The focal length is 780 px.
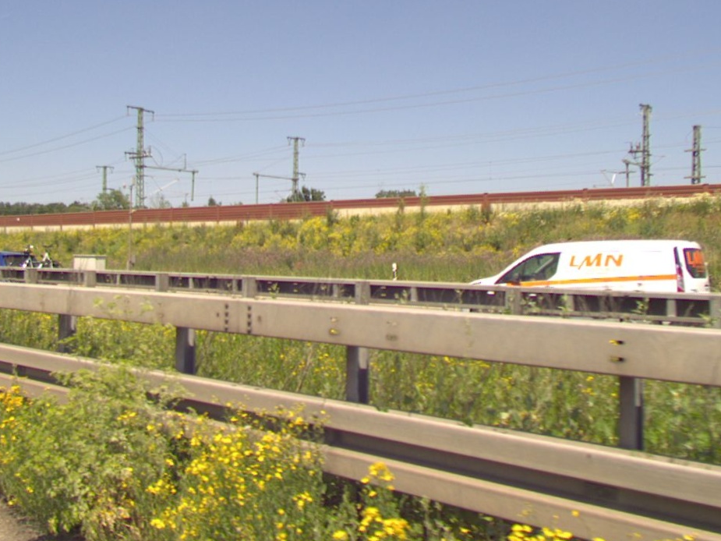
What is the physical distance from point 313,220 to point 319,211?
1585mm

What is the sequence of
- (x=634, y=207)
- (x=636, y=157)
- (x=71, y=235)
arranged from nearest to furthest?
(x=634, y=207) < (x=71, y=235) < (x=636, y=157)

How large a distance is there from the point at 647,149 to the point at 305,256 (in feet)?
155

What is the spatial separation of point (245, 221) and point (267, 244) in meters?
6.58

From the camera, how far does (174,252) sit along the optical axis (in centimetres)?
4747

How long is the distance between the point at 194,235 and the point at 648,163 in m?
44.9

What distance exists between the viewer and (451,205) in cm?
3992

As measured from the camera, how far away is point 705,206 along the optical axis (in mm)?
30247

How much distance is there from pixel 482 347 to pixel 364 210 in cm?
3069

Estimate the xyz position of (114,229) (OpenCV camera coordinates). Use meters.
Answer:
(-18.95, -3.05, 58.50)

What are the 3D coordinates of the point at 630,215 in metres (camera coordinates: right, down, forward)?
(10.66, -2.17, 31.79)

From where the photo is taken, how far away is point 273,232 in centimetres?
4501

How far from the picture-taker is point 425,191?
130 feet

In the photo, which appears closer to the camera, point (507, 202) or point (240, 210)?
point (507, 202)

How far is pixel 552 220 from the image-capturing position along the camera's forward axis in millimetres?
33767

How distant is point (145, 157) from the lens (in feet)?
242

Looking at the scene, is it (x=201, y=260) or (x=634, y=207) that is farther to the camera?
(x=201, y=260)

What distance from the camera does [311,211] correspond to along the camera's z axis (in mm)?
45763

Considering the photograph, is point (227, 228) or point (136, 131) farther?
point (136, 131)

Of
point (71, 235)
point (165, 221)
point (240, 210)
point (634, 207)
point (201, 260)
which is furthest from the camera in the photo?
point (71, 235)

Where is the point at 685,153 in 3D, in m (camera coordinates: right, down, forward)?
(23.86, -8.49, 59.09)

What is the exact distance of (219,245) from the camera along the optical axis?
45.6 metres

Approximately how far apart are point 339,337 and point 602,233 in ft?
65.1
